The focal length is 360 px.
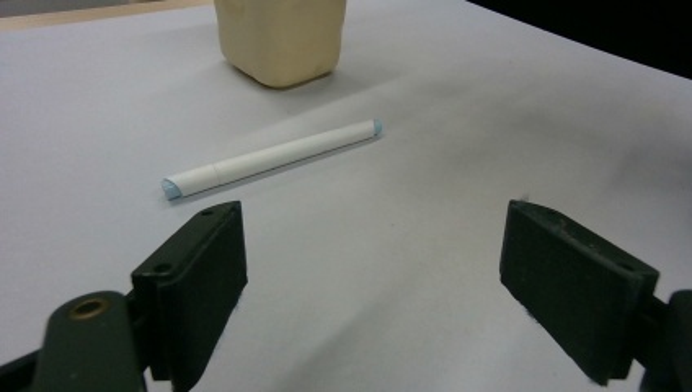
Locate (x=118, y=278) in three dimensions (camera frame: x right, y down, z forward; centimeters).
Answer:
(-10.1, 3.6, 15.5)

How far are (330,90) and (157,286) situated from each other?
0.854 ft

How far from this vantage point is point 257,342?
0.143 metres

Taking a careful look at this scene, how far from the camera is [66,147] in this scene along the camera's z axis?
210 mm

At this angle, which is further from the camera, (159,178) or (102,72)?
(102,72)

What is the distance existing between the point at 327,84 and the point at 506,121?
15.6 cm

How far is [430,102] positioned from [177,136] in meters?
0.203

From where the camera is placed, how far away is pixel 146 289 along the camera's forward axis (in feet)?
0.207

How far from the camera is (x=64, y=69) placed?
0.895ft

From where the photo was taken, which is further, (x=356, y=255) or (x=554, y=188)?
(x=554, y=188)

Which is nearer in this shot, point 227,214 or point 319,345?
point 227,214

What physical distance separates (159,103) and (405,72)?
217mm

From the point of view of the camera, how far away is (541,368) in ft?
0.492

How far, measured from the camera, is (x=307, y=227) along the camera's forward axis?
7.46 inches

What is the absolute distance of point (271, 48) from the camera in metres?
0.256

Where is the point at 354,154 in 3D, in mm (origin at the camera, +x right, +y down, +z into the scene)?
(6, -28, 240)

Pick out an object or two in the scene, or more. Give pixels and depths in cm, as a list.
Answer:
- white pen (271, 159): 21.2 cm

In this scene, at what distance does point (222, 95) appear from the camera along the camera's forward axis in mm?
273
